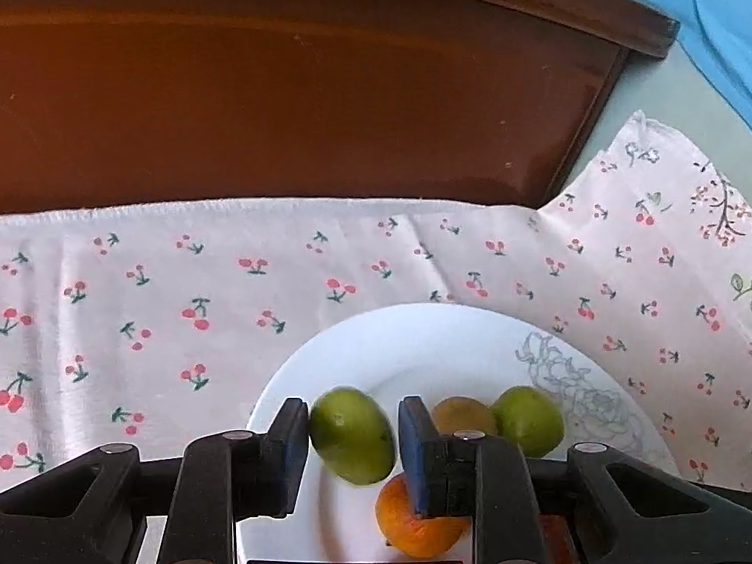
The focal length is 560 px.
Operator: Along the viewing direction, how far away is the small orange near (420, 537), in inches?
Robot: 6.6 in
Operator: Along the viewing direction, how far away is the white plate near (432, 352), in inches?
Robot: 9.8 in
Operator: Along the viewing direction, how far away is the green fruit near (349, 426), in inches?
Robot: 5.8 in
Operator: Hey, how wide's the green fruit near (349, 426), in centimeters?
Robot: 2.1 cm
